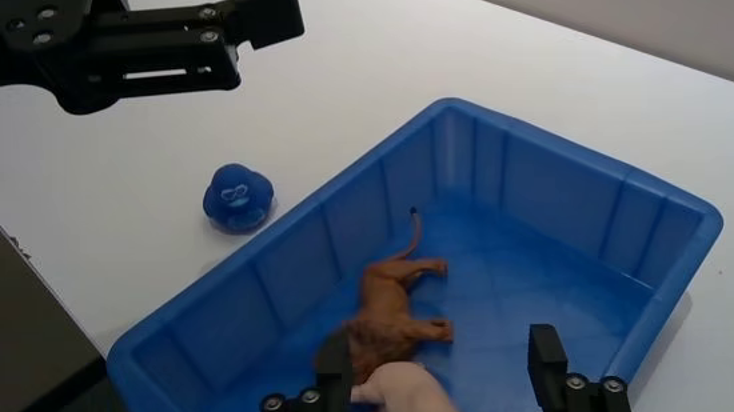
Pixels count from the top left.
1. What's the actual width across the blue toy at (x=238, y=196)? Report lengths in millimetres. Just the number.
42
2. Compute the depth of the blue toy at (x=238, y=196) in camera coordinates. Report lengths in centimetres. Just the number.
33.5
